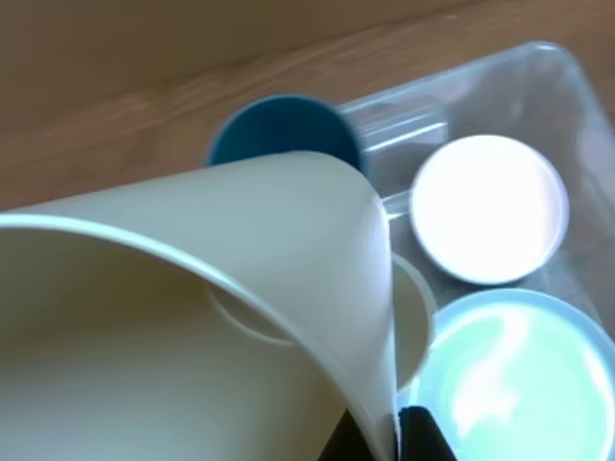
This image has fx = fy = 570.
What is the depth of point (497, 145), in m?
0.470
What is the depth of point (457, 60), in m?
0.572
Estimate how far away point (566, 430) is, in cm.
45.5
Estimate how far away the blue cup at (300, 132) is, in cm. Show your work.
True size ≈ 7.7 cm
Endpoints: (223, 127), (356, 137)
Apparent size = sqrt((356 - 223)^2 + (137 - 127)^2) = 133 px
Distance = focal length * true size / apparent size = 570 * 7.7 / 133 = 33.0 cm
